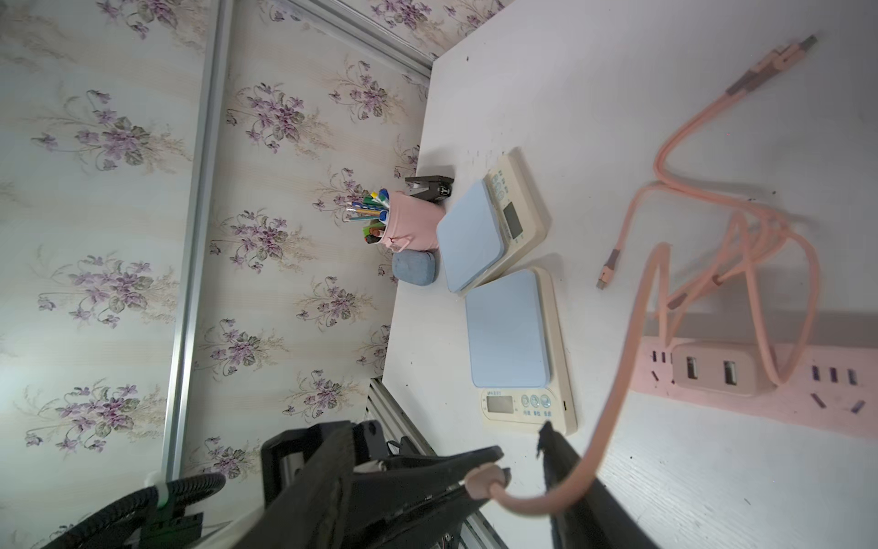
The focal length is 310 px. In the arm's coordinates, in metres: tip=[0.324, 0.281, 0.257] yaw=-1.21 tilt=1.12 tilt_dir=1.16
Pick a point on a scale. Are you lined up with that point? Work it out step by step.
Scale: pixel (513, 328)
Going straight down, the gripper lands at: (699, 393)
Error right in the image ≈ -0.173 m
Error up in the image ≈ 0.047 m
Image right, in the arm's axes = (cos(yaw), sin(yaw)) = (cos(-1.21), sin(-1.21)) = (0.353, -0.936)
Image up, in the arm's axes = (-sin(yaw), cos(yaw)) = (0.936, 0.353)
Move = error right · image right + error up · image up = -0.173 · (0.353, -0.936) + 0.047 · (0.936, 0.353) = (-0.017, 0.179) m
Target = tip + move = (0.324, 0.281) + (-0.017, 0.179) = (0.307, 0.460) m
Distance to move = √((-0.017)² + 0.179²) = 0.180 m
Lined up (within 0.02 m)? 0.180 ≥ 0.02, so no
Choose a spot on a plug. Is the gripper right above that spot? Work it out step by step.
Plug: pixel (718, 367)
Going straight down, the gripper lands at: (699, 393)
Error right in the image ≈ 0.015 m
Error up in the image ≈ 0.017 m
Image right, in the arm's axes = (cos(yaw), sin(yaw)) = (cos(-1.21), sin(-1.21)) = (0.353, -0.936)
Image up, in the arm's axes = (-sin(yaw), cos(yaw)) = (0.936, 0.353)
Move = error right · image right + error up · image up = 0.015 · (0.353, -0.936) + 0.017 · (0.936, 0.353) = (0.021, -0.008) m
Target = tip + move = (0.324, 0.281) + (0.021, -0.008) = (0.345, 0.273) m
Distance to move = √(0.021² + (-0.008)²) = 0.022 m
Lined up (within 0.02 m)? 0.022 ≥ 0.02, so no
